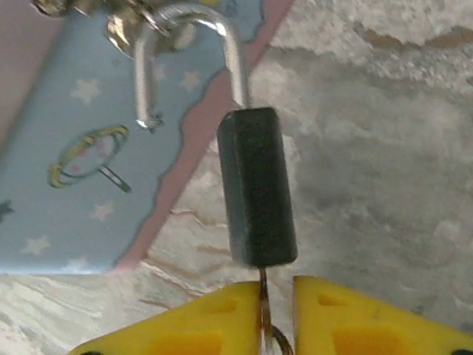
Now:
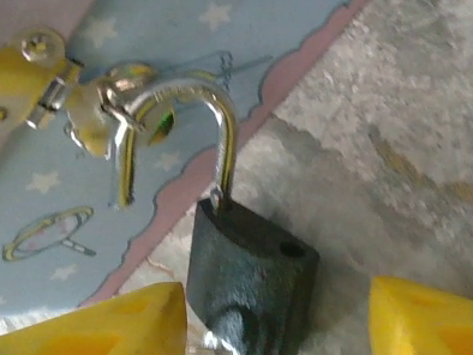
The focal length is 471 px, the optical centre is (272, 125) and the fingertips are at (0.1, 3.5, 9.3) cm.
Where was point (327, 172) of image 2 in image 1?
[324, 71]
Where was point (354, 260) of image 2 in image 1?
[363, 130]
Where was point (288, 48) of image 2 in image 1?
out of view
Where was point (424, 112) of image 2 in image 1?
out of view
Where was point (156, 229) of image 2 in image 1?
[183, 165]
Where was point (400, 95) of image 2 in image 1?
out of view
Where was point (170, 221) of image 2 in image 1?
[195, 157]
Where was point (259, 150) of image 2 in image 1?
[261, 77]
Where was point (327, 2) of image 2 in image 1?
out of view
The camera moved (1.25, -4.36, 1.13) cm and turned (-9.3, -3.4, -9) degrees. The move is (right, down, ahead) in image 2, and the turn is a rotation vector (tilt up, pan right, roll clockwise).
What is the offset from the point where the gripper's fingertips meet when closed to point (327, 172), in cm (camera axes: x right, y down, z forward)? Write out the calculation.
Same point in image 1: (324, 71)
Lens distortion: small
Corrected for the turn = (324, 71) rotated by (9.3, 3.4, 9) degrees = (369, 2)
Parallax in y = 2 - 172 = -170 px
Pixels from centre = 2 - 125 = -123 px
Depth = (focal length × move down - pixels from centre × move ahead) / parallax = (471 × (-4.36) - (-123) × 1.13) / (-170) = (-2053.56 - (-138.99)) / (-170) = -1914.57 / (-170) = 11.3 cm
Right of the camera = (x - centre x) × depth / focal length = (327 - 272) × 11.3 / 471 = 1.3 cm
Down from the camera = (y - centre y) × depth / focal length = (172 - 125) × 11.3 / 471 = 1.1 cm
From the fingertips = (right, down, depth) - fingertips = (1.3, 1.1, 11.3) - (0.1, 3.5, 9.3) = (1.2, -2.4, 2.0) cm
Between the fingers? no
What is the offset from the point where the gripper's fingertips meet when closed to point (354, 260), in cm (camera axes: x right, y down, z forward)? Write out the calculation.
Same point in image 1: (363, 130)
Lens distortion: small
Corrected for the turn = (363, 130) rotated by (9.3, 3.4, 9) degrees = (397, 70)
Parallax in y = 70 - 260 = -190 px
Pixels from centre = 70 - 125 = -55 px
Depth = (focal length × move down - pixels from centre × move ahead) / parallax = (471 × (-4.36) - (-55) × 1.13) / (-190) = (-2053.56 - (-62.15)) / (-190) = -1991.41 / (-190) = 10.5 cm
Right of the camera = (x - centre x) × depth / focal length = (354 - 272) × 10.5 / 471 = 1.8 cm
Down from the camera = (y - centre y) × depth / focal length = (260 - 125) × 10.5 / 471 = 3.0 cm
From the fingertips = (right, down, depth) - fingertips = (1.8, 3.0, 10.5) - (0.1, 3.5, 9.3) = (1.7, -0.5, 1.2) cm
Between the fingers? maybe
